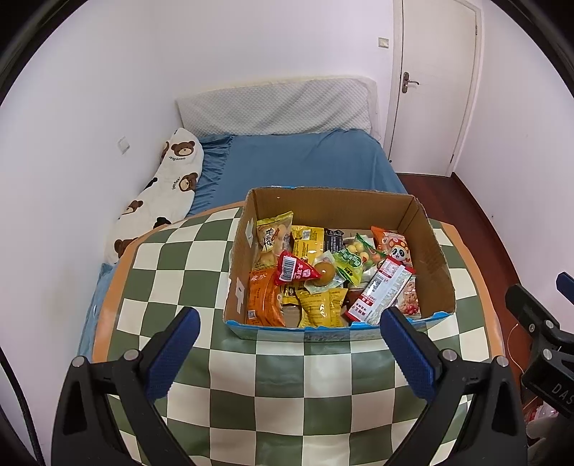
Operator: Work out which of the snacks @ 323,272 and the table @ 179,258 is closer to the camera.
(A) the snacks (B) the table
Robot: A
Operator: Range to the red triangular pouch @ 294,270?
(A) 31.9cm (B) 17.7cm
Robot: A
Operator: Please estimate how far the open cardboard box @ 435,265 lies from the blue bed @ 305,161.
(A) 117.0cm (B) 256.4cm
Robot: A
Operator: From where this photo was taken, how far away is the spot at 264,198?
(A) 40.7cm (B) 59.7cm
Robot: A
Operator: From the camera, how far is the orange packet @ 263,297?
(A) 6.8cm (B) 33.0cm (C) 15.0cm (D) 3.1cm
Robot: B
Operator: Which has more distance from the camera: the open cardboard box @ 435,265 or the blue bed @ 305,161?
(A) the open cardboard box (B) the blue bed
Robot: B
Operator: Report the depth value at the spot at 300,165.
(A) 131.2cm (B) 59.8cm
Robot: A
